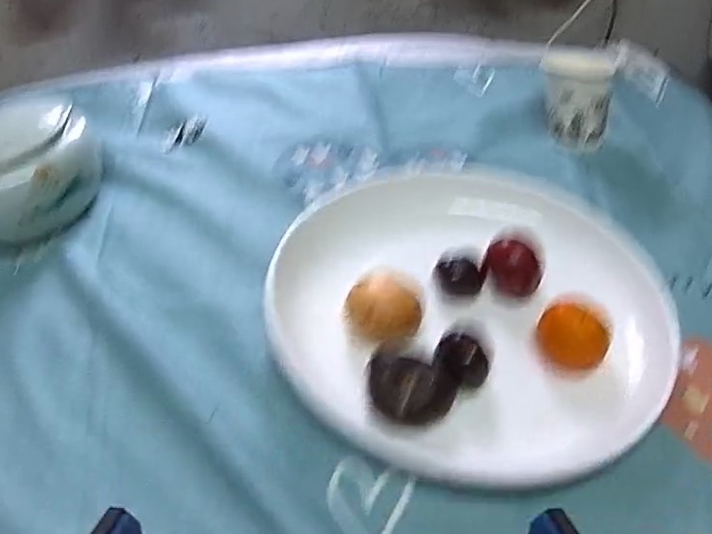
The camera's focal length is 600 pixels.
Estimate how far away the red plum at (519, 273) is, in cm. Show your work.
Real span ≈ 4.1 cm
Endpoints: (494, 241), (534, 292)
Span in pixels = sqrt((534 - 494)^2 + (292 - 241)^2) = 65 px
Distance from the camera = focal length * real span / span in pixels = 600 * 4.1 / 65 = 37.8 cm
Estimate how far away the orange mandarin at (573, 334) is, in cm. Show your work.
Real span ≈ 4.3 cm
Endpoints: (573, 299), (573, 374)
Span in pixels = 374 - 299 = 75 px
Distance from the camera = focal length * real span / span in pixels = 600 * 4.3 / 75 = 34.4 cm
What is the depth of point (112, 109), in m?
0.558
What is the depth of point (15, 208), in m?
0.391
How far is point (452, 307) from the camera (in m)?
0.373
